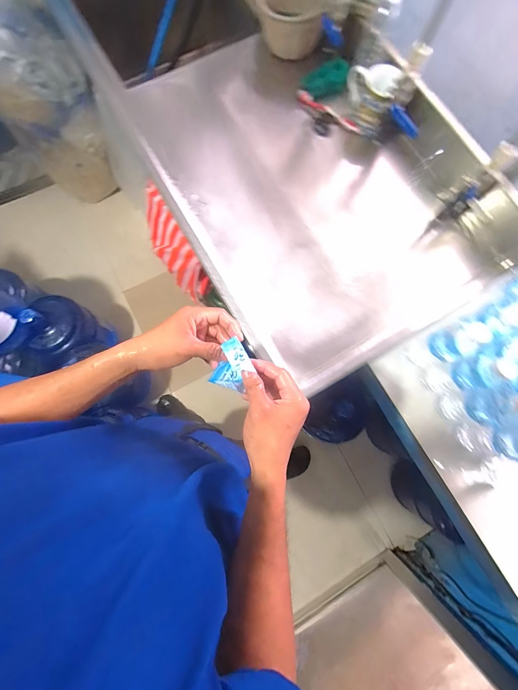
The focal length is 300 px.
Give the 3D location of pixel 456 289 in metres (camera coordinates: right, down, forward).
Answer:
(0.453, -0.127, 0.682)

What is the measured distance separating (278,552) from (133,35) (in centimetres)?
153.0

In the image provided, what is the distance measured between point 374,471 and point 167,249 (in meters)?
1.352

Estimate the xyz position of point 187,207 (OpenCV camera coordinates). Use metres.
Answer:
(-0.165, -0.316, 0.682)

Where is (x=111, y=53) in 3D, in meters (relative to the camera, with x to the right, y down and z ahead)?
(-0.523, -1.036, 1.057)

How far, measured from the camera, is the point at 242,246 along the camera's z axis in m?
0.690

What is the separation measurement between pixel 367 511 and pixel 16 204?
2330 millimetres

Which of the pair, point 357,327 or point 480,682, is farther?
point 480,682

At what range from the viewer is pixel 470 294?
2.193 ft

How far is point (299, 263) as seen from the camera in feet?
2.260

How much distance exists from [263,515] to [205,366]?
1173mm

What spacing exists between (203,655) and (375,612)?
1.590 m

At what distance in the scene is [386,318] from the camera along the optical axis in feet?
2.199

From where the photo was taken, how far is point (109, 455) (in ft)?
1.174

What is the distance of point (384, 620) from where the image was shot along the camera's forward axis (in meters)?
1.427

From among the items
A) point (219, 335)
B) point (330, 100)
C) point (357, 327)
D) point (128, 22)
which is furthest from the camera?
point (128, 22)

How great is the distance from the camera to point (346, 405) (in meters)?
1.019

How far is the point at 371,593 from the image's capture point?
4.332 ft

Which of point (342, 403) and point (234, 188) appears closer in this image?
point (234, 188)

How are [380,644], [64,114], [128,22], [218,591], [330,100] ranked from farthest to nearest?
[380,644]
[64,114]
[128,22]
[330,100]
[218,591]

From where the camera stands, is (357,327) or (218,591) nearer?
(218,591)

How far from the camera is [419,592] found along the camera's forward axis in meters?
1.165

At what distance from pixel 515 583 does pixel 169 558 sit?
30.19 inches
